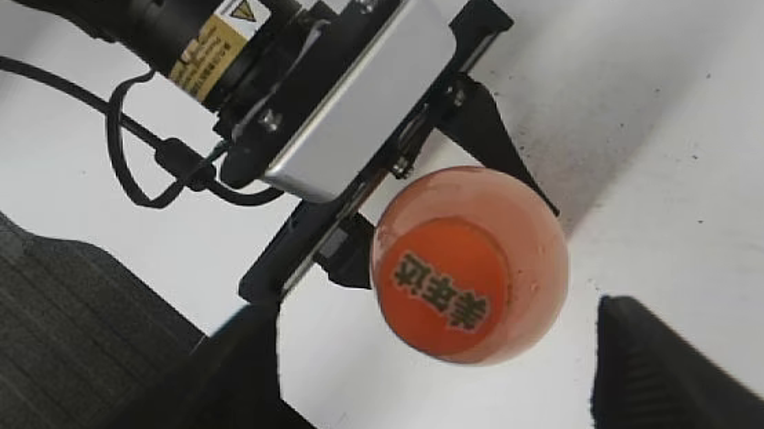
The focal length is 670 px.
### For a straight-on approach to the bottle located at (470, 269), what lateral and vertical repositioning does the gripper need first? Use metres. Format: JSON Use signs: + is right and down.
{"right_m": 0.008, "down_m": -0.002}

### How distant is the orange cap located at (443, 276) from the gripper fingertips? Use metres. Format: JSON
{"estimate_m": 0.026}

### Distance of the bottle located at (470, 269) from the lens? Use metres. Format: JSON
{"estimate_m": 0.144}

